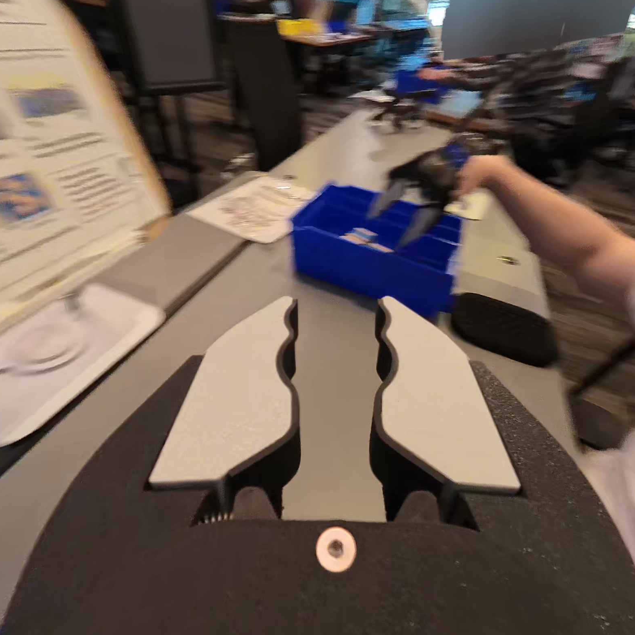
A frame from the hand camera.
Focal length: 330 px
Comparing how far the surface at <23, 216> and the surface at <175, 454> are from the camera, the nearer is the surface at <175, 454>.
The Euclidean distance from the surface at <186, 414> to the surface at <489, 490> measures 6.6 centimetres.
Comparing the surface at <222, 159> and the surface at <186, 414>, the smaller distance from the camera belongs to the surface at <186, 414>.
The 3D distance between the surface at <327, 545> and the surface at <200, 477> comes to 2.8 centimetres.
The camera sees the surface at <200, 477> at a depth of 6.4 centimetres.
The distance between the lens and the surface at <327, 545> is 5.1 centimetres.
